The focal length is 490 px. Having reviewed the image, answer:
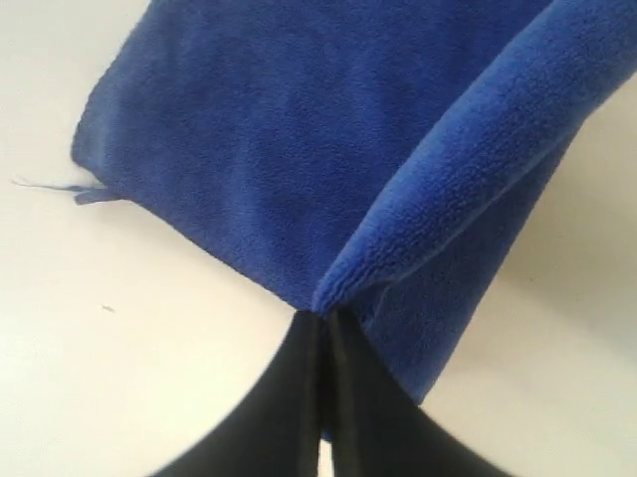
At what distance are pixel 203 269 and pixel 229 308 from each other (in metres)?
0.023

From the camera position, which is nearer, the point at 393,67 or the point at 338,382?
the point at 338,382

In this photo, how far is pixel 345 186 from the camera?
0.733 ft

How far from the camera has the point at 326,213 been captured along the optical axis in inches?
8.77

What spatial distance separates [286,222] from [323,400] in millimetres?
131

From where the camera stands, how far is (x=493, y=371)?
0.744 ft

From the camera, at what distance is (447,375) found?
9.00 inches

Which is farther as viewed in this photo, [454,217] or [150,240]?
[150,240]

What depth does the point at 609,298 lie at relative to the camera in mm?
227

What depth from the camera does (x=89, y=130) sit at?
0.246 metres

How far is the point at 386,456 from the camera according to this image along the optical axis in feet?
0.206

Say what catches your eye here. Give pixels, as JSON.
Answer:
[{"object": "loose thread", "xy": [50, 187]}]

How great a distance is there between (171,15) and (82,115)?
2.67 inches

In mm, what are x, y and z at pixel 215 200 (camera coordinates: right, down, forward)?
(-47, -7, 229)

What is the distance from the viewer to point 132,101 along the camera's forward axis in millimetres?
237

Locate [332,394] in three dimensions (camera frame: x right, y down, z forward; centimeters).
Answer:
(0.3, 3.3, 9.1)

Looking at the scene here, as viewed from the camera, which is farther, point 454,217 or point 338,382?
point 454,217

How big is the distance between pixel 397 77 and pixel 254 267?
4.36 inches
